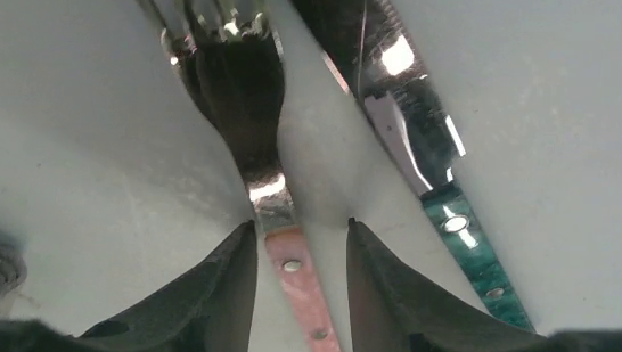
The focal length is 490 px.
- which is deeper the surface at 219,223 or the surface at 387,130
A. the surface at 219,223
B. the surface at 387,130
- A
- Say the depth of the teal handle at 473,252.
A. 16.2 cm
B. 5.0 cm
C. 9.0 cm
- A
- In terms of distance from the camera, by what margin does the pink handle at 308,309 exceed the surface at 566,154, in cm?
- 2.7 cm
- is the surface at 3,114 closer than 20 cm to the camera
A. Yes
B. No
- A
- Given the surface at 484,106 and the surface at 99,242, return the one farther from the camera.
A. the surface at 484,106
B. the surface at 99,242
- B
